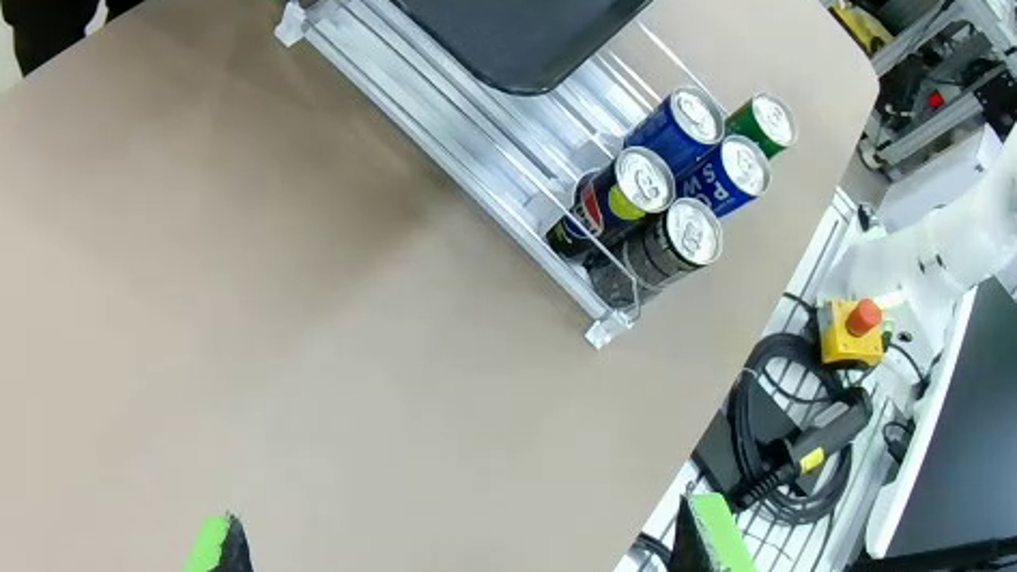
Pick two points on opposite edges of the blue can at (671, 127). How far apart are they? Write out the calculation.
Actual size ≈ 5.1 cm
Edges: (654, 109), (700, 158)
Apparent size = √((700 − 654)² + (158 − 109)²) = 67 px
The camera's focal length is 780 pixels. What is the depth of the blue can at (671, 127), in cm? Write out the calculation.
Distance = focal length × actual size ÷ apparent size = 780 × 5.1 ÷ 67 = 59.4 cm
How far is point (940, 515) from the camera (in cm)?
81.9
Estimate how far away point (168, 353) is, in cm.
51.8
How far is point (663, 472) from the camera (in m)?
0.614
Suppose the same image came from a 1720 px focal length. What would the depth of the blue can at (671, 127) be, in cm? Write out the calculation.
Distance = focal length × actual size ÷ apparent size = 1720 × 5.1 ÷ 67 = 130.9 cm
